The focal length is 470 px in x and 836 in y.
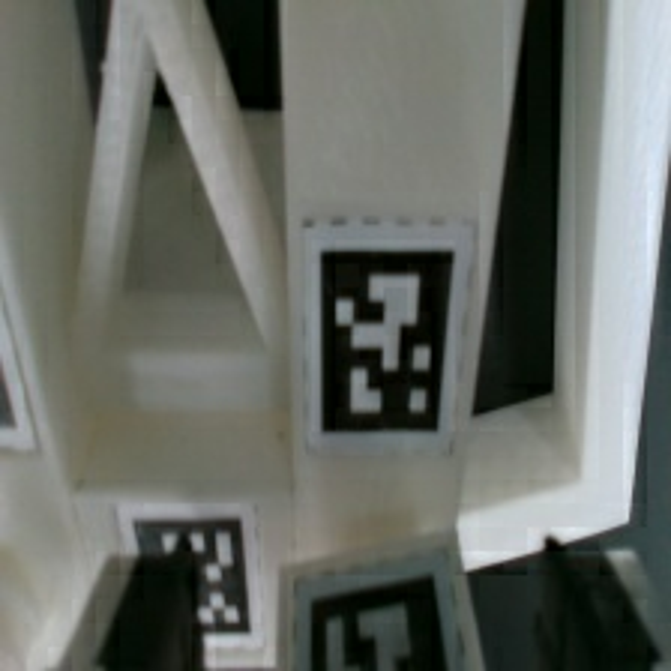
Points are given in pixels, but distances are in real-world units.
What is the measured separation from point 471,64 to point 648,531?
9.53 inches

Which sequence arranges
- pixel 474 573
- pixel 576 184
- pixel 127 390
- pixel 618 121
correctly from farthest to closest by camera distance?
pixel 474 573
pixel 576 184
pixel 618 121
pixel 127 390

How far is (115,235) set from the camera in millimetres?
80

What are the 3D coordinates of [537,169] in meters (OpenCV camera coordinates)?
(0.072, -0.033, 0.173)

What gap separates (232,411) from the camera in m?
0.091

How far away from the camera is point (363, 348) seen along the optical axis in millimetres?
76

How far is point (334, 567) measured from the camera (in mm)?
70

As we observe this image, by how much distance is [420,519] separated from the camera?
9.0cm

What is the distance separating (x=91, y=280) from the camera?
82 mm

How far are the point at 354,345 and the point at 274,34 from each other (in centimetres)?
9.9

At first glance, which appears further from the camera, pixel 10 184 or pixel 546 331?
pixel 546 331

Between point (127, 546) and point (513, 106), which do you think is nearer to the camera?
point (127, 546)

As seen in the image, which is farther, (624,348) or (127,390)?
(624,348)

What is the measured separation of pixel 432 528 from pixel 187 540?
47 millimetres

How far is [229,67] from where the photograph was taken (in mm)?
157

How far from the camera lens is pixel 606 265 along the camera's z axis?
15.3 cm

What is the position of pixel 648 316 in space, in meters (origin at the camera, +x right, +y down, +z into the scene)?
(0.103, -0.003, 0.159)

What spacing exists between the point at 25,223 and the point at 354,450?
0.057 meters

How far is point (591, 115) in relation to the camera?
0.472ft

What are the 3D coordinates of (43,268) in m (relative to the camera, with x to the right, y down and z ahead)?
(-0.049, -0.006, 0.078)

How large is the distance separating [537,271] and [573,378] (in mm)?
27

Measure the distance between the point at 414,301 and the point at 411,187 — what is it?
0.011 meters

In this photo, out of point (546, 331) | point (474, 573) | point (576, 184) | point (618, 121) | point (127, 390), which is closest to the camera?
point (127, 390)
